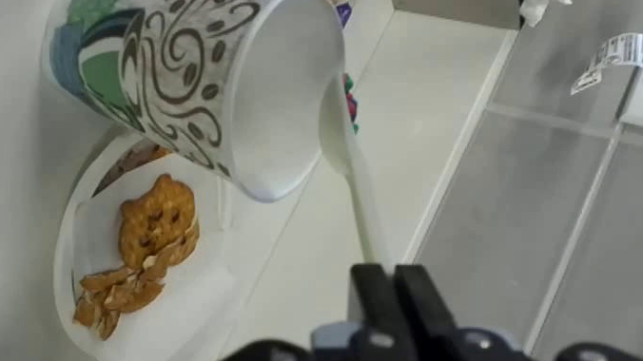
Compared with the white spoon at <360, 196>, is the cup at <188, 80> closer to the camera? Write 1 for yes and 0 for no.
0
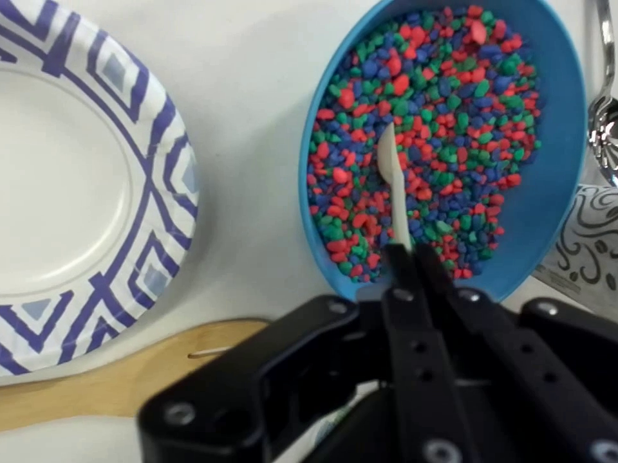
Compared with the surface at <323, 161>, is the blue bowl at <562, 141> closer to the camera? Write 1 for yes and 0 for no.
0
